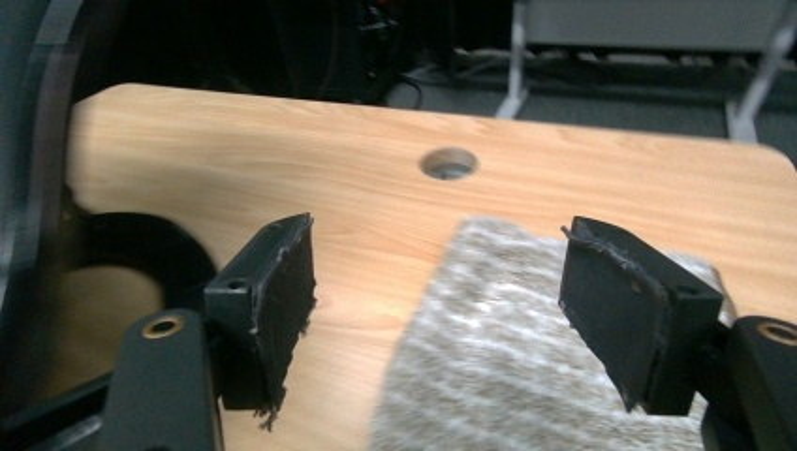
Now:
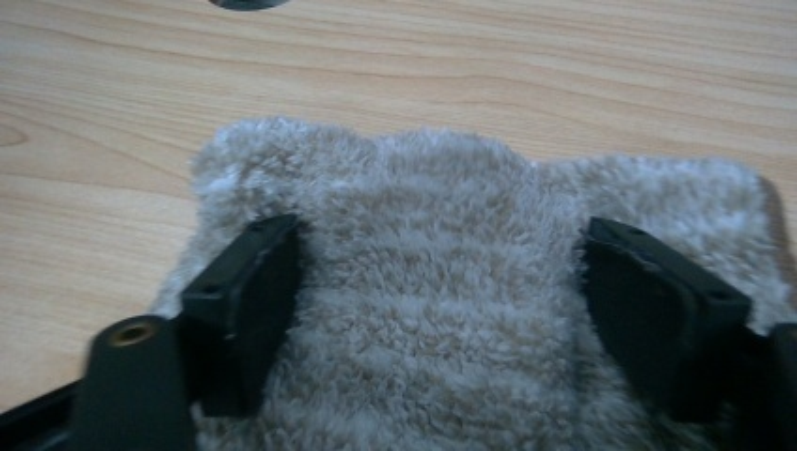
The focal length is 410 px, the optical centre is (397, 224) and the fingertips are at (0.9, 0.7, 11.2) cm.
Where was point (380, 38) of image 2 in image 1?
[512, 196]
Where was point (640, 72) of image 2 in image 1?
[656, 219]
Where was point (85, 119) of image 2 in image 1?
[376, 225]
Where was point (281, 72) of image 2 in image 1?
[464, 209]
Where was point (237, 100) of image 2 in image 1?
[445, 221]
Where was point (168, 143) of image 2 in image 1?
[416, 238]
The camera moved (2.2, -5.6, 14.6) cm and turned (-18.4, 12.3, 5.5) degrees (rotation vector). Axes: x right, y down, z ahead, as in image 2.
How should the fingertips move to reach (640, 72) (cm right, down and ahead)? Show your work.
Same point in image 1: (656, 219)
Lens distortion: small
Corrected for the turn = (656, 219) rotated by (18.4, -12.3, -5.5) degrees = (550, 69)
Shift in x = 550 - 640 = -90 px
Pixels from centre = 550 - 397 = 153 px
Depth = (focal length * move right - pixels from centre * move ahead) / shift = (410 * 2.2 - 153 * 14.6) / (-90) = (902 - 2233.8) / (-90) = -1331.8 / (-90) = 14.8 cm
Right of the camera = (x - centre x) * depth / focal length = (640 - 397) * 14.8 / 410 = 8.8 cm
Down from the camera = (y - centre y) * depth / focal length = (72 - 224) * 14.8 / 410 = -5.5 cm
From the fingertips = (right, down, depth) - fingertips = (8.8, -5.5, 14.8) - (0.9, 0.7, 11.2) = (7.9, -6.2, 3.6) cm
Between the fingers? no
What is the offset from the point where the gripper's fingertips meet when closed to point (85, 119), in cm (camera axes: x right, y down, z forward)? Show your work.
Same point in image 1: (376, 225)
Lens distortion: small
Corrected for the turn = (376, 225) rotated by (18.4, -12.3, -5.5) degrees = (275, 93)
Shift in x = 275 - 85 = 190 px
Pixels from centre = 275 - 397 = -122 px
Depth = (focal length * move right - pixels from centre * move ahead) / shift = (410 * 2.2 - (-122) * 14.6) / 190 = (902 - (-1781.2)) / 190 = 2683.2 / 190 = 14.1 cm
Right of the camera ~ -10.9 cm
Down from the camera ~ -3.7 cm
From the fingertips = (right, down, depth) - fingertips = (-10.9, -3.7, 14.1) - (0.9, 0.7, 11.2) = (-11.8, -4.4, 2.9) cm
Between the fingers? no
